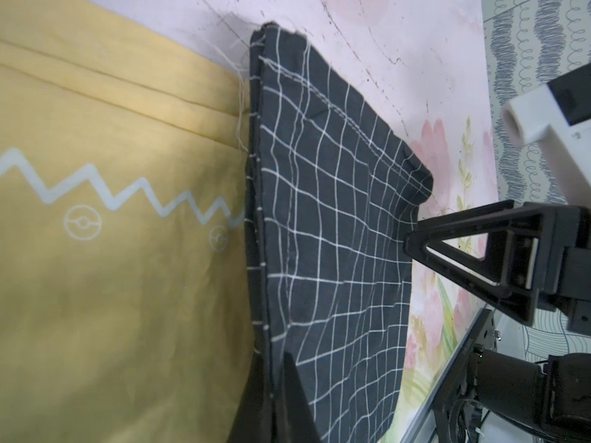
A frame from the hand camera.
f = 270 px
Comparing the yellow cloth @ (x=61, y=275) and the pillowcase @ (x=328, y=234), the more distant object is the pillowcase.
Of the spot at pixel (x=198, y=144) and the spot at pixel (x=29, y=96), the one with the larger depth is the spot at pixel (x=198, y=144).
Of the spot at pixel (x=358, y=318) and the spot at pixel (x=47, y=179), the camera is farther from the spot at pixel (x=358, y=318).
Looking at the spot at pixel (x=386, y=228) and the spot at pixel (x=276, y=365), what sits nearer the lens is the spot at pixel (x=276, y=365).
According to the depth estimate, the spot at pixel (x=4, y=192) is 6 cm from the camera.
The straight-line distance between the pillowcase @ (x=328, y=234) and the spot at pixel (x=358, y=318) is 6 cm.
